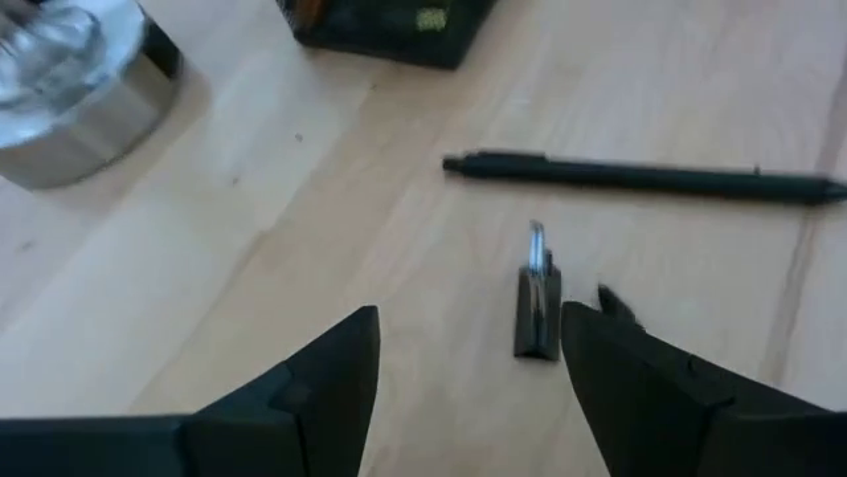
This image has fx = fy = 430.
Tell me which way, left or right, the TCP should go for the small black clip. Hmm, right.
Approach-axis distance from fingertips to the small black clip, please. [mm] About 34 mm along the axis.
